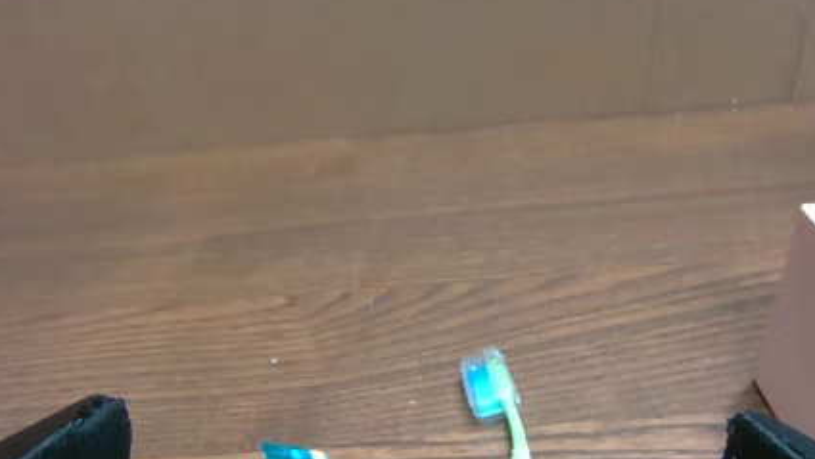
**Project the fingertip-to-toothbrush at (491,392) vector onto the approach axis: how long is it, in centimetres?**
16.3 cm

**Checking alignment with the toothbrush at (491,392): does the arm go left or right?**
Right

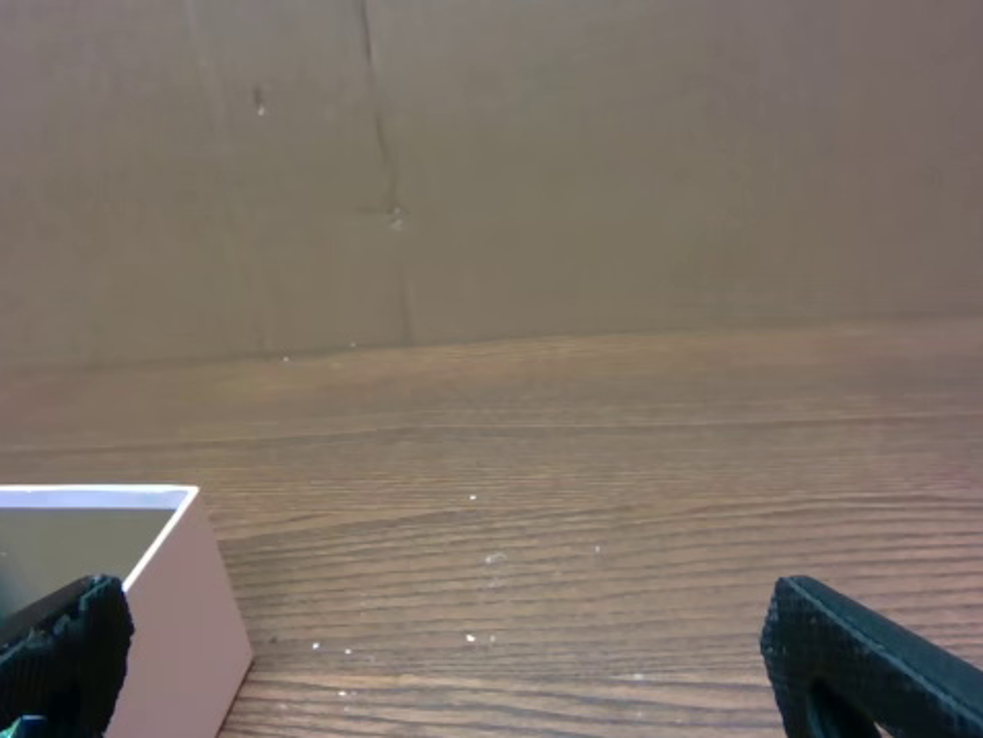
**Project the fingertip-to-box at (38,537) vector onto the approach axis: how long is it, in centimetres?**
17.4 cm

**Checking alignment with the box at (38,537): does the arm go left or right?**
Left

